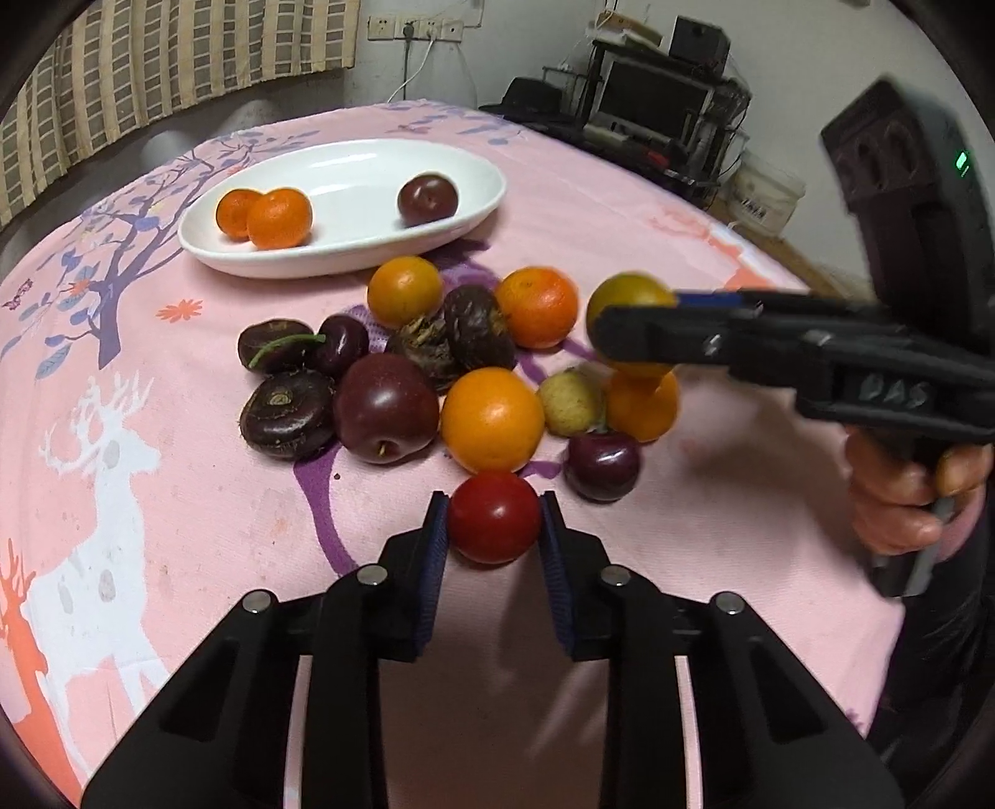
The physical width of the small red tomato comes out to 2.7 centimeters.
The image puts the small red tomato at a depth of 10.2 centimeters.
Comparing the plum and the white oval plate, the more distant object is the plum.
